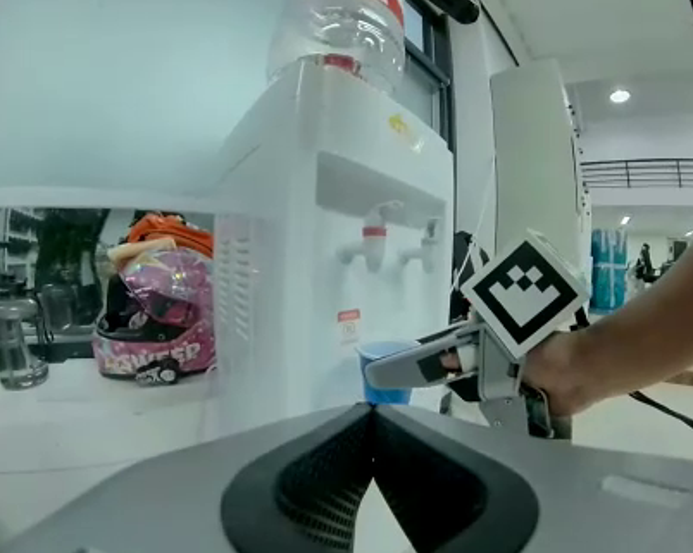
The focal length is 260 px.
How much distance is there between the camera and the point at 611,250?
6.076ft

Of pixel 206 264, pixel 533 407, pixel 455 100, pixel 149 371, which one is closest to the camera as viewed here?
pixel 533 407

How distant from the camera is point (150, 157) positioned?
1.954 ft

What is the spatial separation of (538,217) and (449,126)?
741 millimetres

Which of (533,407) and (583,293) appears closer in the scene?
(583,293)

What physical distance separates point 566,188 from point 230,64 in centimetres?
142.9

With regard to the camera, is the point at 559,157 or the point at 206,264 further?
the point at 559,157

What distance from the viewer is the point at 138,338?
0.39m

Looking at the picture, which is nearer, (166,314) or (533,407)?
(533,407)

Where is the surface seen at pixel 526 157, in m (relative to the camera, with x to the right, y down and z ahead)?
(0.878, -0.601, 1.049)

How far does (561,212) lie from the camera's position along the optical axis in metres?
0.94

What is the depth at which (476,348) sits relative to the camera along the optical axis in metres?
0.18

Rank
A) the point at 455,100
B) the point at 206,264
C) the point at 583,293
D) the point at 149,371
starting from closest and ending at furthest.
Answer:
1. the point at 583,293
2. the point at 149,371
3. the point at 206,264
4. the point at 455,100

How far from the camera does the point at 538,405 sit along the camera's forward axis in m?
0.17

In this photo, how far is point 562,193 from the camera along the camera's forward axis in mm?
934

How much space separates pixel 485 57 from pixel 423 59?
0.43m

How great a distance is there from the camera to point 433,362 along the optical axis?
195 millimetres

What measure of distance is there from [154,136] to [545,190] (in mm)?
1519

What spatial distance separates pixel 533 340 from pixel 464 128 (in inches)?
61.47

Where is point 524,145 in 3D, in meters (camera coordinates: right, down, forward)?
(0.878, -0.669, 1.049)

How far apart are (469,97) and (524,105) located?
1.135 ft

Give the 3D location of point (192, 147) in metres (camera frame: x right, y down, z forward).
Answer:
(-0.449, -0.372, 0.659)

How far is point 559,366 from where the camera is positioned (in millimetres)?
151
